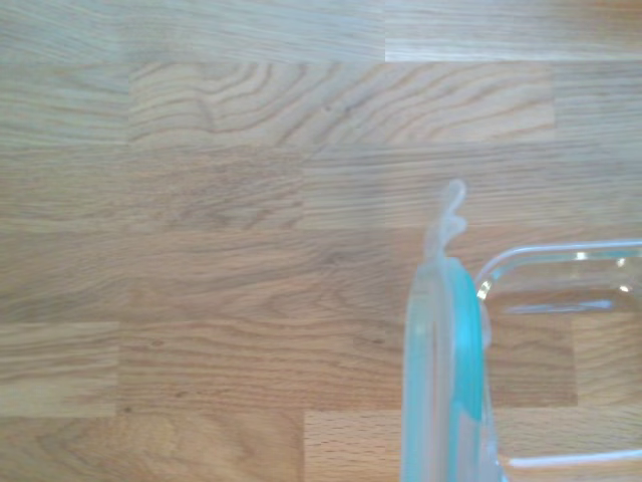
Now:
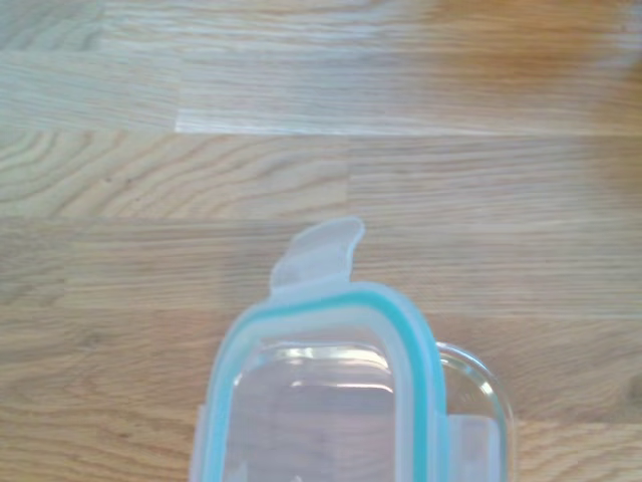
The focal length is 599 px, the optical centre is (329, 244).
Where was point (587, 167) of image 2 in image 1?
out of view
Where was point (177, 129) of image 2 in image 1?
[386, 58]
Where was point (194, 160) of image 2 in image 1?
[406, 87]
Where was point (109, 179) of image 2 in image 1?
[329, 107]
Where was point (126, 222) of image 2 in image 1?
[351, 148]
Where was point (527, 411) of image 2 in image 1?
out of view
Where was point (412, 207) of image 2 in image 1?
[614, 126]
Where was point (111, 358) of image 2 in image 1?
[355, 274]
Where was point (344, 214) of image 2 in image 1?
[553, 134]
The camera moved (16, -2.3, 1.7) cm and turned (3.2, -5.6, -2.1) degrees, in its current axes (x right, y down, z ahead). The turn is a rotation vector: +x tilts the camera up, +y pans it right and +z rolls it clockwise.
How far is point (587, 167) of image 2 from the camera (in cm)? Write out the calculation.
Match in image 1: out of view, so can't triangulate
Depth by eye ≈ 33.0 cm
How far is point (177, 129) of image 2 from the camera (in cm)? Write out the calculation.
Match in image 1: (386, 58)
Lens distortion: small
Without the rotation = (386, 58) rotated by (-3.2, 5.6, 2.1) degrees = (451, 95)
Parallax in x = 451 - 177 = 274 px
Pixels from centre = 451 - 329 = 122 px
Depth = (focal length · move right - pixels from centre · move ahead) / parallax = (599 · 16 - 122 · 1.7) / 274 = (9584 - 207.4) / 274 = 9376.6 / 274 = 34.2 cm
